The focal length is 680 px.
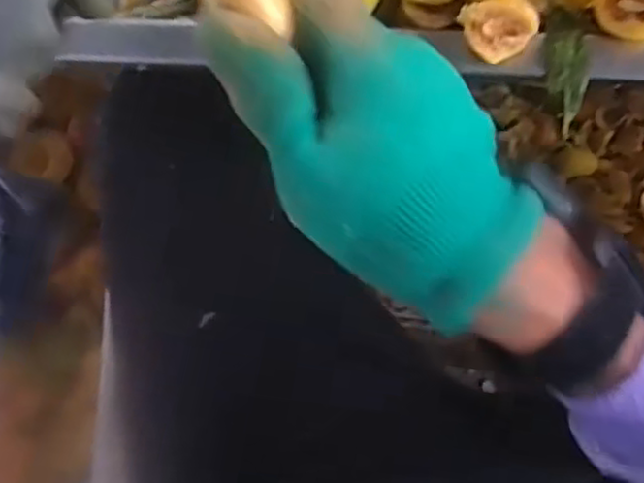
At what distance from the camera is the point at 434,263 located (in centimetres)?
20.7

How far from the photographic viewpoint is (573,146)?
0.650 metres

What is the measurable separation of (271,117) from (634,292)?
0.130 meters

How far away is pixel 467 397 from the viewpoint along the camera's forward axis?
34.5 centimetres

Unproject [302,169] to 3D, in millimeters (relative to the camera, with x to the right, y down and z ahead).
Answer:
(-5, -22, 208)

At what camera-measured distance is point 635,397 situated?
207mm

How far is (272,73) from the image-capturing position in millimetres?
210

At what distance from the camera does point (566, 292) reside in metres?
0.207

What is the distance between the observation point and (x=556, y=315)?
204 millimetres

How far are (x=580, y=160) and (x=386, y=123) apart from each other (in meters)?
0.503

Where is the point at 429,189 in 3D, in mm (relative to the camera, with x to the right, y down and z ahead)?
(33, -16, 203)

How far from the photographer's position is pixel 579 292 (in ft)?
0.677

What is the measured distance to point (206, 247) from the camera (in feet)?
1.293

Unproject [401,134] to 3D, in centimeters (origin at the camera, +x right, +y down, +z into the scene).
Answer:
(2.4, -3.2, 20.3)
